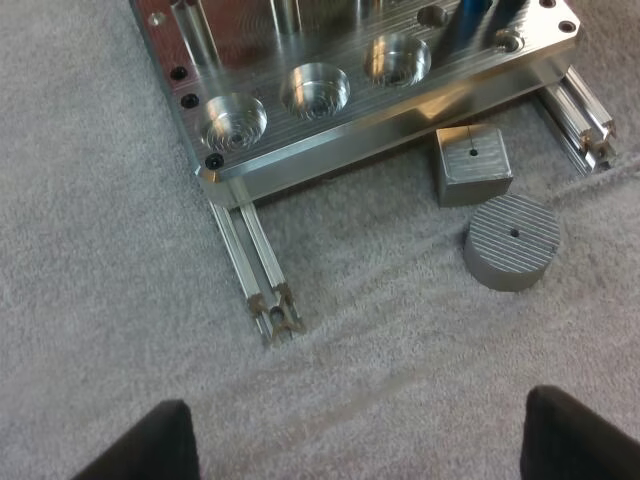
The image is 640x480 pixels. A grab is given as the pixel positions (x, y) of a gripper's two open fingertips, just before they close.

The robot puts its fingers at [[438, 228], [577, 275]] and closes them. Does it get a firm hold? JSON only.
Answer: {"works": true}

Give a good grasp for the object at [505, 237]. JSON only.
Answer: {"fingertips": [[450, 224], [565, 274]]}

